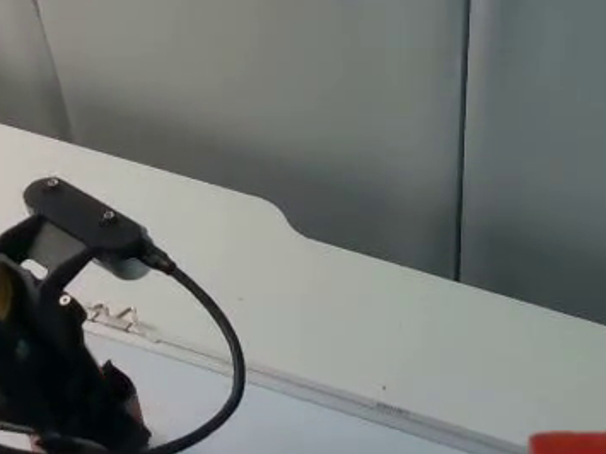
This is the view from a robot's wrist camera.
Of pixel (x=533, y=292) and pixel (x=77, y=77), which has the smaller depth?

pixel (x=533, y=292)

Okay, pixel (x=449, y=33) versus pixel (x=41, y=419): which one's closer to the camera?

pixel (x=41, y=419)

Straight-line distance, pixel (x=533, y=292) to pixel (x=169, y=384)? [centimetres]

~30.0 centimetres

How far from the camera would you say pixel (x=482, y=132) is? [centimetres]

~74.0 centimetres

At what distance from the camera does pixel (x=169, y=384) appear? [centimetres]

~68.1 centimetres

